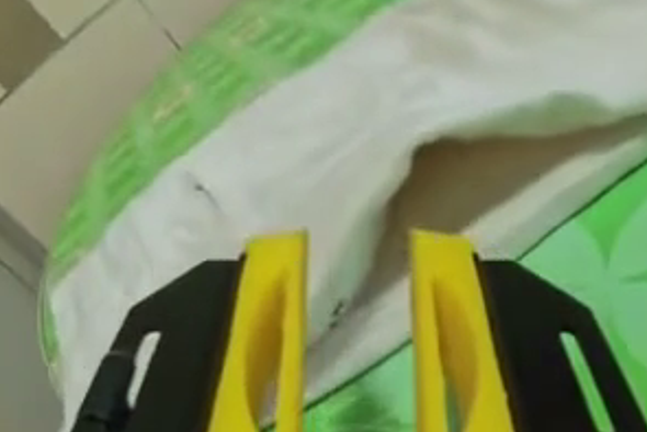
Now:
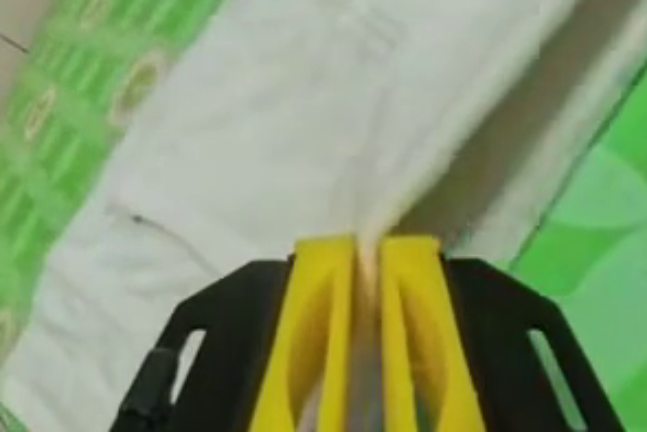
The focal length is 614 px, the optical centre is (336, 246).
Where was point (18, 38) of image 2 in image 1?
[178, 37]
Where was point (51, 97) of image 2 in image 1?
[187, 92]
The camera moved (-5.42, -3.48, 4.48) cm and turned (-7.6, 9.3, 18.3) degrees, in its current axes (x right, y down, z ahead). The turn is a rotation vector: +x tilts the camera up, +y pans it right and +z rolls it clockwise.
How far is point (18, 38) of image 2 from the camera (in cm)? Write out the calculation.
Match in image 1: (178, 37)
Lens distortion: too large to triangulate
Depth by eye ≈ 103.6 cm
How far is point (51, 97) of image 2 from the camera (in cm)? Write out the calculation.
Match in image 1: (187, 92)
Lens distortion: too large to triangulate
Depth by eye ≈ 67.6 cm
